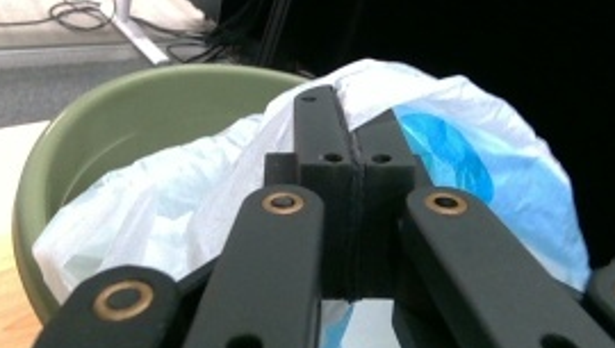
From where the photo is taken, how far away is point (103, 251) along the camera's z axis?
0.448ft

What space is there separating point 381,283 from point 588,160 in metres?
1.261

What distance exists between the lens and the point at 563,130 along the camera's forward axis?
3.919 ft

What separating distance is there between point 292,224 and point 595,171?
129.1 centimetres

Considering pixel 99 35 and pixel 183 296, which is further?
pixel 99 35

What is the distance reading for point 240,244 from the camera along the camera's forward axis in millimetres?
69

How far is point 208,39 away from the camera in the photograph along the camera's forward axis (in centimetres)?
211.1

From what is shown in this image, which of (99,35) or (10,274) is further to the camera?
(99,35)

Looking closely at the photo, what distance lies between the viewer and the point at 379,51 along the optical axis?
1.565m

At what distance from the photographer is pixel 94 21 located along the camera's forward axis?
1975mm

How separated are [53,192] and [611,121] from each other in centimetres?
121.5

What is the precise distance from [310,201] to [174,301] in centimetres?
2.7

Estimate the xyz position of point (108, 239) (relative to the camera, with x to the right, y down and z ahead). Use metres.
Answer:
(-0.055, 0.018, 0.137)

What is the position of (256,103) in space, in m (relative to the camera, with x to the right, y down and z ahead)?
(-0.031, -0.043, 0.298)

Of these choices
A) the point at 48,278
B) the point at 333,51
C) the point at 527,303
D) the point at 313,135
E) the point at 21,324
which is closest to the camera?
the point at 527,303

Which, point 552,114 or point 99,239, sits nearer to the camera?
point 99,239

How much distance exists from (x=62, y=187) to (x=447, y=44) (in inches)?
52.51

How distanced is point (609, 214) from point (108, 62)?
1658mm

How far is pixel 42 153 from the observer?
0.595 feet

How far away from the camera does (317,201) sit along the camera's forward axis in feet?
0.259

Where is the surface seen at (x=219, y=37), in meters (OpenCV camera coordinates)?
(-0.368, -0.573, 2.037)

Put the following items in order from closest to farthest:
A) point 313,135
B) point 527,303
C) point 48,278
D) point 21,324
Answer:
point 527,303, point 313,135, point 48,278, point 21,324

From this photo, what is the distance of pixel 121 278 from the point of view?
6.5cm
